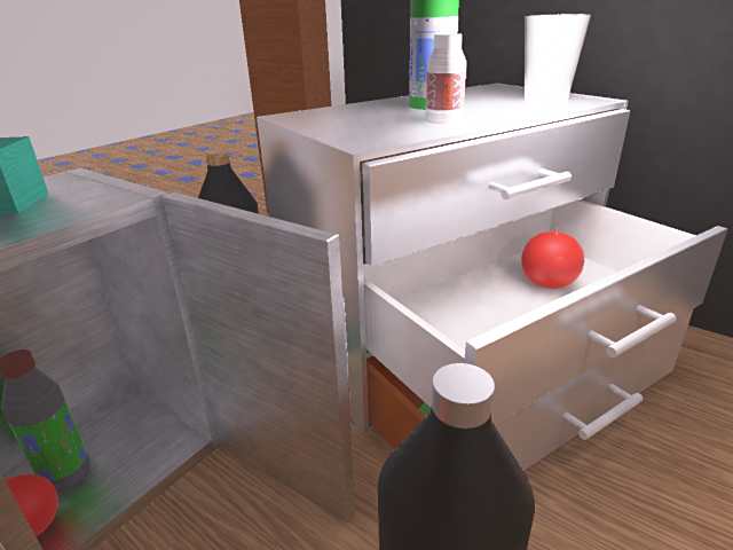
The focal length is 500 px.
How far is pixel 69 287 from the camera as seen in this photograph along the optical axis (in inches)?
22.73

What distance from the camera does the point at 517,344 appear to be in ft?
1.430

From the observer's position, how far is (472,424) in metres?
0.241

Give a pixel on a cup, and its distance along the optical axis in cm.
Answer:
(552,55), 62.9 cm

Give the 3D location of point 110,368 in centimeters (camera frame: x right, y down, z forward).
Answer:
(-33.4, 12.2, 64.8)

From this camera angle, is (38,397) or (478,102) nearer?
(38,397)

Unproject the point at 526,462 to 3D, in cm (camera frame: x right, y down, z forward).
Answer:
(17.9, 21.0, 55.8)

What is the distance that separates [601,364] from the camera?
1.863 feet

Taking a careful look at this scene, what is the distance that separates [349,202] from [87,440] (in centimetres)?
44.3

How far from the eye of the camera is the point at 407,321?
1.599ft

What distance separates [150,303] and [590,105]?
59.0 centimetres

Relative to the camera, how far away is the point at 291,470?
540 millimetres

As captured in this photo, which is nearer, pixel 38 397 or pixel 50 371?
pixel 38 397

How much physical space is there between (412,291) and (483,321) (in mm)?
111

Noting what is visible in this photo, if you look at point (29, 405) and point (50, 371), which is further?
point (50, 371)

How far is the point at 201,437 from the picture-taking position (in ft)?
2.005

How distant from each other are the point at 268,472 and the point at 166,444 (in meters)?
0.135

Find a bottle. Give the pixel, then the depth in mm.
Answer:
(446, 80), 546 mm

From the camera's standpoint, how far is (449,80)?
1.792 feet
